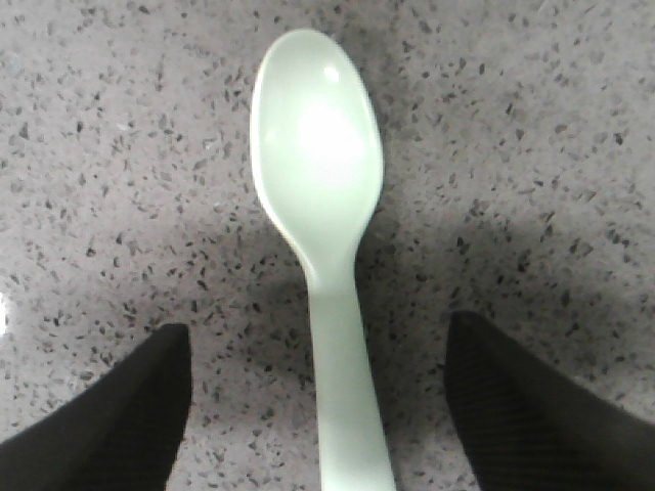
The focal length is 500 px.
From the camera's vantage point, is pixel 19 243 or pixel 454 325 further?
pixel 19 243

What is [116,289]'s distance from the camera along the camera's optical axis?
144mm

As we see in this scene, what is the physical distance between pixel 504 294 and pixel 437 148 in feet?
0.140

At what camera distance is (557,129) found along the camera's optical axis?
132mm

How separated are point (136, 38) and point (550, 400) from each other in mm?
131

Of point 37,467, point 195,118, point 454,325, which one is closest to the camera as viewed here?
point 37,467

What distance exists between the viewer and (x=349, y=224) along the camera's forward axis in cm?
12.7

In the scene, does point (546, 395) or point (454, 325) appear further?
point (454, 325)

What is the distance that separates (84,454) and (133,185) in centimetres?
8.6

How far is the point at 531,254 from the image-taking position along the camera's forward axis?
0.135 m

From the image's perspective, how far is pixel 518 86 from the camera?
0.434 ft

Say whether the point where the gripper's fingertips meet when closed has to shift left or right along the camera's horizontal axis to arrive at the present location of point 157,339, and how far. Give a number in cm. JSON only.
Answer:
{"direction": "left", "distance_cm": 3.3}

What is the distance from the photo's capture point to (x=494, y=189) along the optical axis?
0.134 metres

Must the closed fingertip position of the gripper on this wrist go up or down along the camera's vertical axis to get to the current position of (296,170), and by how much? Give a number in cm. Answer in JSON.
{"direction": "up", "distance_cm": 4.3}

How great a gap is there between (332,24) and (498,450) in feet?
0.351

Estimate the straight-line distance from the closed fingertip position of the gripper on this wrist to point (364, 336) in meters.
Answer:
0.017

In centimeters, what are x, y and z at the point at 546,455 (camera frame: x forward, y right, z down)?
(7.8, 3.5, 3.5)

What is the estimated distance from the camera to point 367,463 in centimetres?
13.2

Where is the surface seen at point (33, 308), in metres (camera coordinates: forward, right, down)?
(0.147, -0.081, 0.024)

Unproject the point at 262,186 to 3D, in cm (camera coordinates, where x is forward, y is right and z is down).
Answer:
(13.0, -1.4, -1.0)

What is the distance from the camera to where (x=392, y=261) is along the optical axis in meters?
0.138

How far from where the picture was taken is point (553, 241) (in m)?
0.134

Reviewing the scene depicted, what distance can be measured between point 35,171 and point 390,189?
0.327 feet

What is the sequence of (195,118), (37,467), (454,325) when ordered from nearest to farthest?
(37,467) < (454,325) < (195,118)

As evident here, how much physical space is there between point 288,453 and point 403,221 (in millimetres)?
72

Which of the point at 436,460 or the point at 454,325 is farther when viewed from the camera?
the point at 436,460

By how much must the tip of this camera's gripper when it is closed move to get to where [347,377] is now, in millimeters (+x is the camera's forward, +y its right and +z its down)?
(9, 7, 9)
